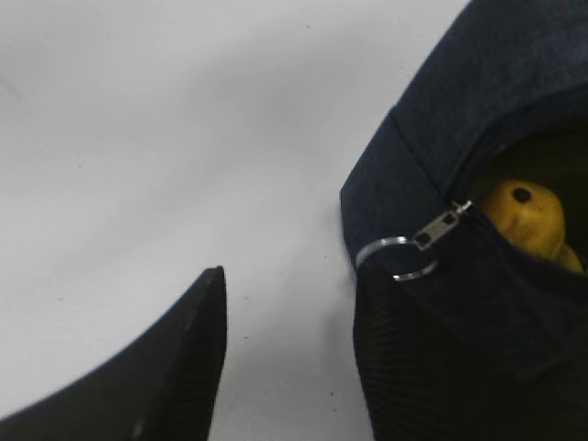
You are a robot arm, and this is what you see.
By how much, and which way, is the lunch bag located at (514, 304) off to the side of the gripper? Right 6.6 cm.
i need the depth for the lunch bag located at (514, 304) Approximately 13.5 cm.
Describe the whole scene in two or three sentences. A dark fabric bag lies open on the right side of a pale, plain surface, with a metal zipper pull and a light-coloured loop hanging at its near corner. A rounded yellow object with dark spots can be seen inside the bag. Two dark, blurry gripper fingers reach in from the bottom of the view.
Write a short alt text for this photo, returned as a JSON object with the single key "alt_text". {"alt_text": "Two dark gripper fingers in front of an open dark fabric bag with a zipper pull and something yellow inside, on a pale surface."}
